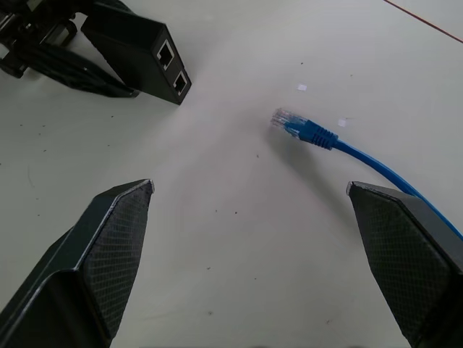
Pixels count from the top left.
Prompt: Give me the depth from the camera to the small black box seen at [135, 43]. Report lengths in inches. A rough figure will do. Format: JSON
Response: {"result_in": 6}

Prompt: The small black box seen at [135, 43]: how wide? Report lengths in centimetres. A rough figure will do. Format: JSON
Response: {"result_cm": 6}

